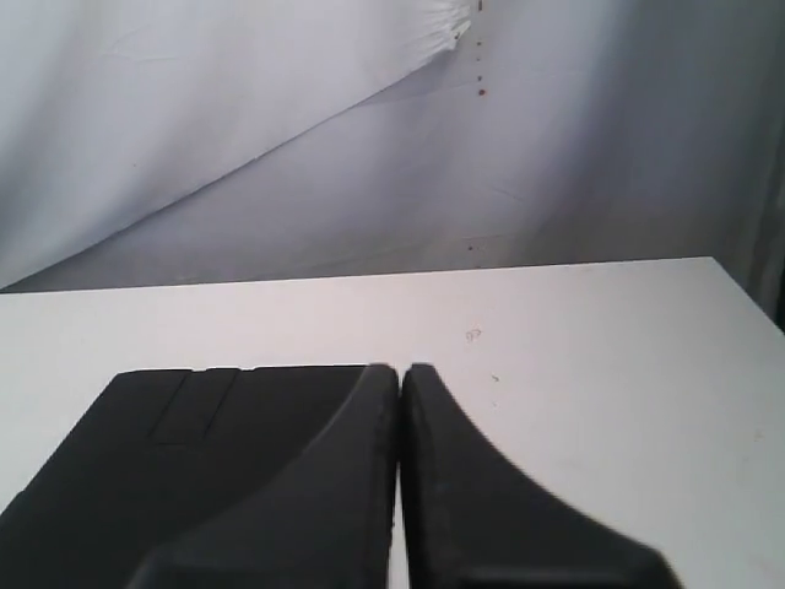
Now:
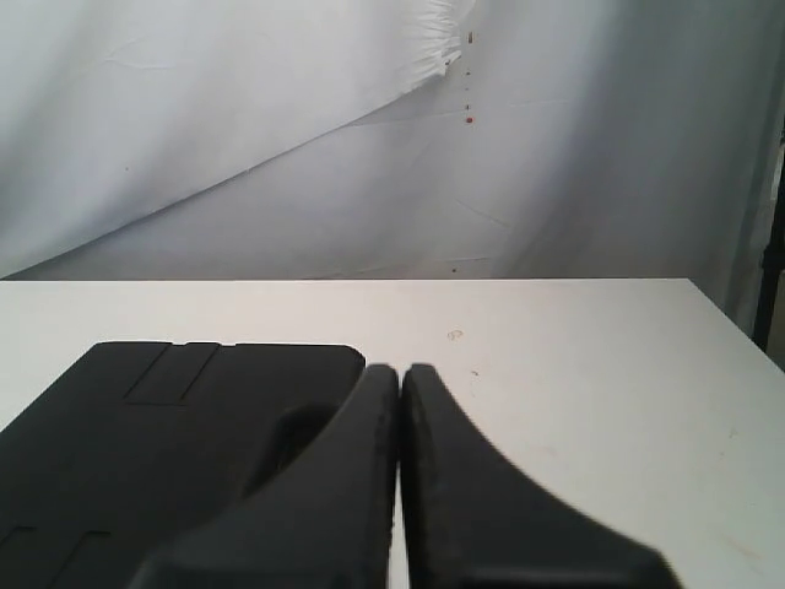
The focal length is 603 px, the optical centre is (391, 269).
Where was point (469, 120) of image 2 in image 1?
[481, 92]
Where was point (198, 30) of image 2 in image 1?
[193, 18]
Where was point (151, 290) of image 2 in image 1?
[168, 296]
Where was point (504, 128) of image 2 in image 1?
[517, 100]
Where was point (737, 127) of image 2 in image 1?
[763, 85]
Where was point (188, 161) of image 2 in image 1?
[194, 154]
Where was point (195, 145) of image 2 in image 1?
[200, 137]
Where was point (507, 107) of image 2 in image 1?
[519, 78]
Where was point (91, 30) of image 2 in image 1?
[84, 26]
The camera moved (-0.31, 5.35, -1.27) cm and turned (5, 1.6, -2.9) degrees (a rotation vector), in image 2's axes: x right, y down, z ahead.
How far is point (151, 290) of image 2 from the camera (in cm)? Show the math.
Match in image 1: (168, 296)
Lens distortion: small
Without the rotation = (168, 296) rotated by (-5, -1.6, 2.9) degrees = (145, 338)
Parallax in y = 338 - 290 = 48 px
Pixels from centre = 338 - 269 = 69 px
Depth = (focal length · move down - pixels from centre · move ahead) / parallax = (603 · 5.35 - 69 · (-1.27)) / 48 = (3226.05 - (-87.63)) / 48 = 3313.68 / 48 = 69.0 cm
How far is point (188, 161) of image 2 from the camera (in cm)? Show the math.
Match in image 1: (194, 154)
Lens distortion: small
Without the rotation = (194, 154) rotated by (-5, -1.6, 2.9) degrees = (183, 197)
Parallax in y = 197 - 161 = 36 px
Pixels from centre = 197 - 269 = -72 px
Depth = (focal length · move down - pixels from centre · move ahead) / parallax = (603 · 5.35 - (-72) · (-1.27)) / 36 = (3226.05 - 91.44) / 36 = 3134.61 / 36 = 87.1 cm
